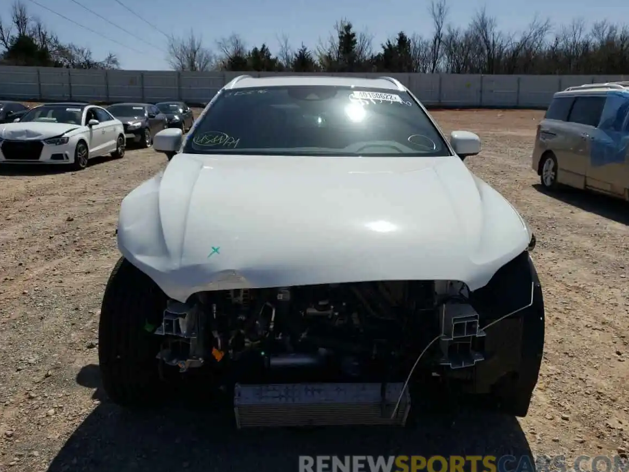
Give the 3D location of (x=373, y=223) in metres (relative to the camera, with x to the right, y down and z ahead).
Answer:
(0.26, -0.06, 2.54)

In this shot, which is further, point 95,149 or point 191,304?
point 95,149

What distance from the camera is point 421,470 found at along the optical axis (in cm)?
270

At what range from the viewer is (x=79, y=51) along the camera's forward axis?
206 feet

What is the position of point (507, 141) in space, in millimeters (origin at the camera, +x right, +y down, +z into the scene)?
(6854, -3355, 20589)

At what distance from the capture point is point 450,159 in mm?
3538

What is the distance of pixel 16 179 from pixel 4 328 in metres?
8.18

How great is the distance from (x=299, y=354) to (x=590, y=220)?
6.71m

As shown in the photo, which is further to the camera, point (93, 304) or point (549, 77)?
point (549, 77)

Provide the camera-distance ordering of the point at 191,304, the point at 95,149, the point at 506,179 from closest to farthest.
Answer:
the point at 191,304
the point at 506,179
the point at 95,149

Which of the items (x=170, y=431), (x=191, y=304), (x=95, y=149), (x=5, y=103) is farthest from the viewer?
(x=5, y=103)

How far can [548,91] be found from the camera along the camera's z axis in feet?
144

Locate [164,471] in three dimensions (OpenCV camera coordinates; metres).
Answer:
(-0.69, 1.08, 2.64)

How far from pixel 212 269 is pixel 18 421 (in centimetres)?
161

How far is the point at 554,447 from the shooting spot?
9.48 feet

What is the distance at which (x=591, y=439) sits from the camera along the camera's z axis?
2.97 meters

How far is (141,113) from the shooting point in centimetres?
1860

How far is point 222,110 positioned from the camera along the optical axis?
406 cm

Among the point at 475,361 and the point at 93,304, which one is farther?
the point at 93,304

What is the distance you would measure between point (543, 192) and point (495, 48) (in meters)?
58.4

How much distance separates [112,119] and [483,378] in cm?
1452

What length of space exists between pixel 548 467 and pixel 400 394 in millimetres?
938

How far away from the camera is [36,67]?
4379 cm
